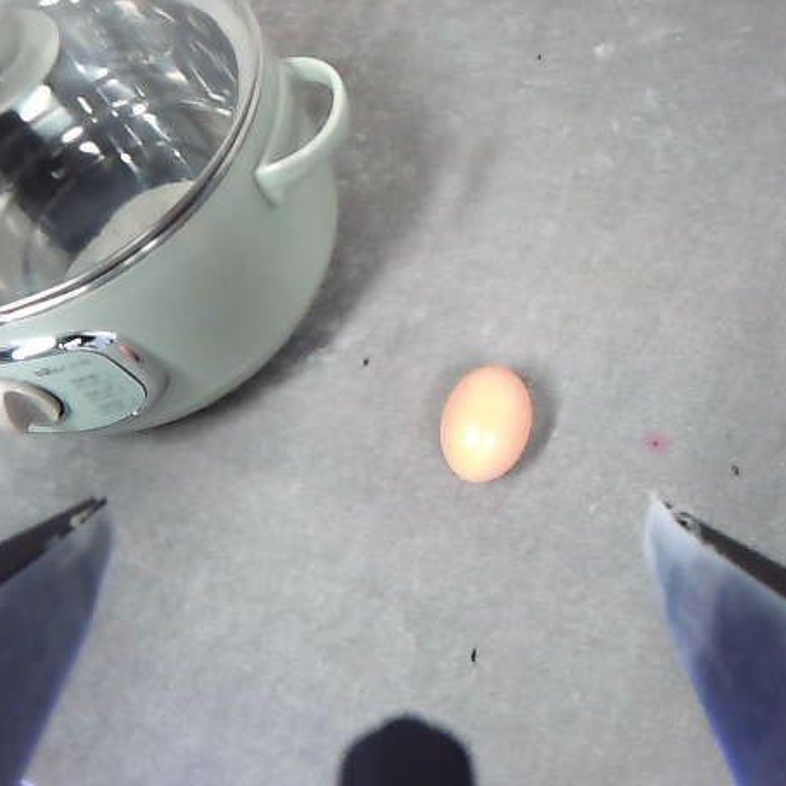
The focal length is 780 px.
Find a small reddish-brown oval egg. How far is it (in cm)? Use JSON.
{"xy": [486, 425], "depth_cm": 36.4}
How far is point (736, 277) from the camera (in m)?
0.406
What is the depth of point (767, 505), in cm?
35.4
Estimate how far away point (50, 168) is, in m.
0.462
